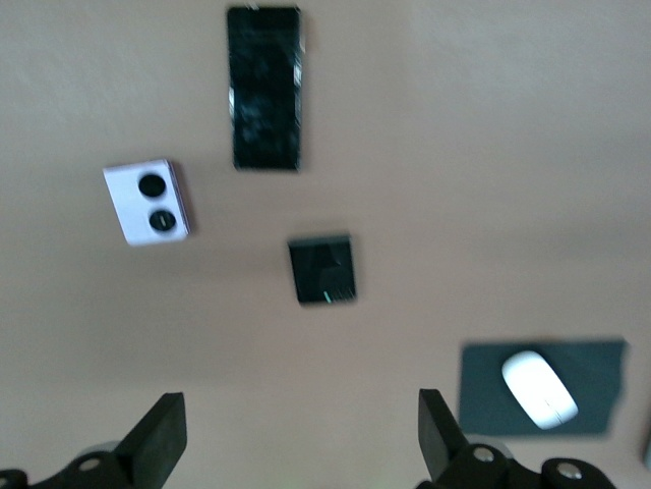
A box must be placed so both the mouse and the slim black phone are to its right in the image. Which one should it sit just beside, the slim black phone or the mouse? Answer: The slim black phone.
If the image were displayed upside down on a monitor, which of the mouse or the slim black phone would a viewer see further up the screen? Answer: The mouse.
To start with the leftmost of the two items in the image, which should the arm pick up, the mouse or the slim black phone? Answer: The slim black phone.
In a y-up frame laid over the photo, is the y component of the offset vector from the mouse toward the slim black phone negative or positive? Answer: Positive.
